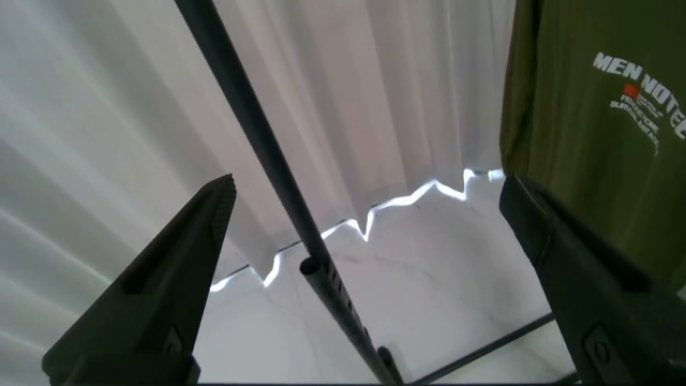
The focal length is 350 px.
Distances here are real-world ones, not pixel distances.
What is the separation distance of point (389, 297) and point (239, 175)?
0.648m

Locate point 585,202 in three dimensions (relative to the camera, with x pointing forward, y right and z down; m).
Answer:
(0.466, 0.335, 0.012)

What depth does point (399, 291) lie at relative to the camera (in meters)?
1.175

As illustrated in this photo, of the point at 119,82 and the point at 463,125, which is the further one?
the point at 463,125

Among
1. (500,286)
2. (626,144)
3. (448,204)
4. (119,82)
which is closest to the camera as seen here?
(626,144)

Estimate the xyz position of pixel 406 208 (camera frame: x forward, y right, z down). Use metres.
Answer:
(1.407, 0.274, 0.062)

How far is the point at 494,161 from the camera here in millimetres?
1339

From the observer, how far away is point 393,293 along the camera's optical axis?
3.862 feet

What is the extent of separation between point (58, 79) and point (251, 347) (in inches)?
37.54

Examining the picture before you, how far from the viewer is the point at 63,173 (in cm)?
93.7

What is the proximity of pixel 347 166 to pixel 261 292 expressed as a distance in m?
0.589

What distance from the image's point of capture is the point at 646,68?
0.341 meters

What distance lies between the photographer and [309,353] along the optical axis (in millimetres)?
1120

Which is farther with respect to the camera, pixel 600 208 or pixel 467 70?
pixel 467 70

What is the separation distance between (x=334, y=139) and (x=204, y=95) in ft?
1.360

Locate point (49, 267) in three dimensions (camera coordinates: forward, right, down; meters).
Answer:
(1.039, -0.872, 0.225)

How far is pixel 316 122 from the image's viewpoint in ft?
3.556

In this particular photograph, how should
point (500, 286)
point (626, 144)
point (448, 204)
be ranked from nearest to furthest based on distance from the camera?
1. point (626, 144)
2. point (500, 286)
3. point (448, 204)

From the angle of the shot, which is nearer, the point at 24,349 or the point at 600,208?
the point at 600,208

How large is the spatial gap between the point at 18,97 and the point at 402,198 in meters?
1.199

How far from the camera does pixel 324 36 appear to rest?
0.947m

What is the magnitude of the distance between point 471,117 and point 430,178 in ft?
0.979

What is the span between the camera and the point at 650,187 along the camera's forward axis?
366 millimetres
